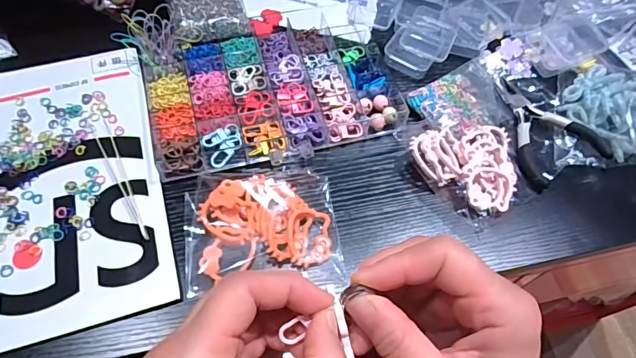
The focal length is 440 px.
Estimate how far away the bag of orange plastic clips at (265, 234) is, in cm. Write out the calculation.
Edges: (185, 233), (338, 234)
Actual size across the line of sight ≈ 11.1 cm
Apparent size = √((338 − 185)² + (234 − 233)²) = 153 px
Distance from the camera = focal length × actual size ÷ apparent size = 440 × 11.1 ÷ 153 = 31.9 cm
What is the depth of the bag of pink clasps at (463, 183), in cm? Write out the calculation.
Edges: (415, 169), (517, 169)
Actual size across the line of sight ≈ 8.4 cm
Apparent size = 517 − 415 = 102 px
Distance from the camera = focal length × actual size ÷ apparent size = 440 × 8.4 ÷ 102 = 36.2 cm
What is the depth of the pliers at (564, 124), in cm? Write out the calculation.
Edges: (500, 80), (548, 182)
Actual size across the line of sight ≈ 9.8 cm
Apparent size = √((548 − 500)² + (182 − 80)²) = 113 px
Distance from the camera = focal length × actual size ÷ apparent size = 440 × 9.8 ÷ 113 = 38.2 cm
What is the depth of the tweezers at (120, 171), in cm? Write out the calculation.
Edges: (100, 117), (148, 240)
Actual size across the line of sight ≈ 10.2 cm
Apparent size = √((148 − 100)² + (240 − 117)²) = 132 px
Distance from the camera = focal length × actual size ÷ apparent size = 440 × 10.2 ÷ 132 = 34.0 cm
